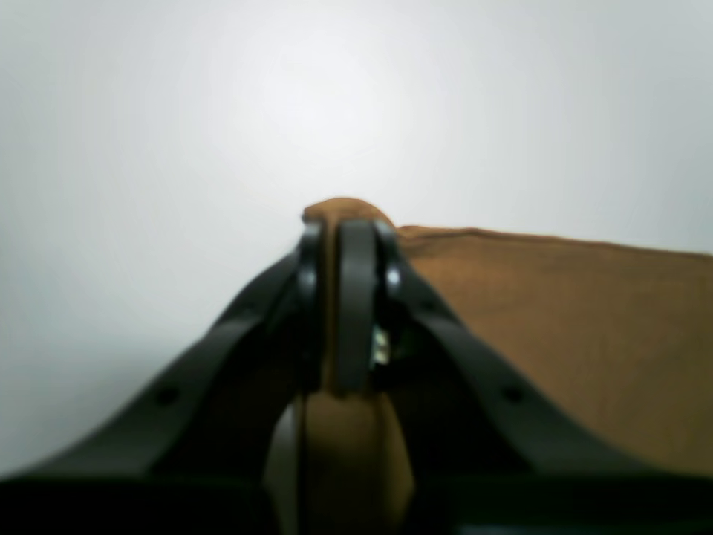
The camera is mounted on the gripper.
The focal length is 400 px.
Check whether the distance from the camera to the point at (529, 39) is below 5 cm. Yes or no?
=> No.
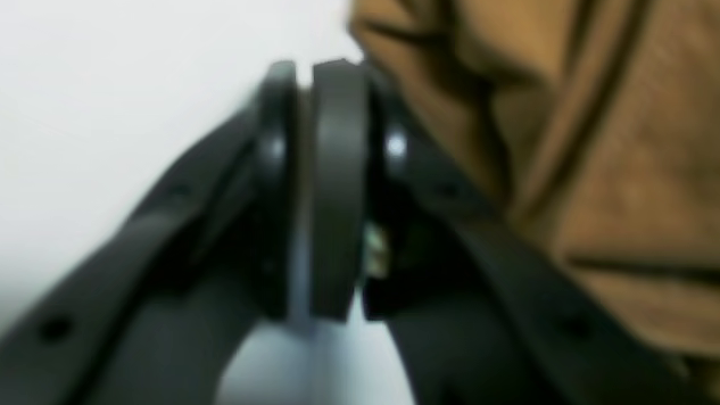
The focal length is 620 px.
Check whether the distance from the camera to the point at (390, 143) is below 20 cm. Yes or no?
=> Yes.
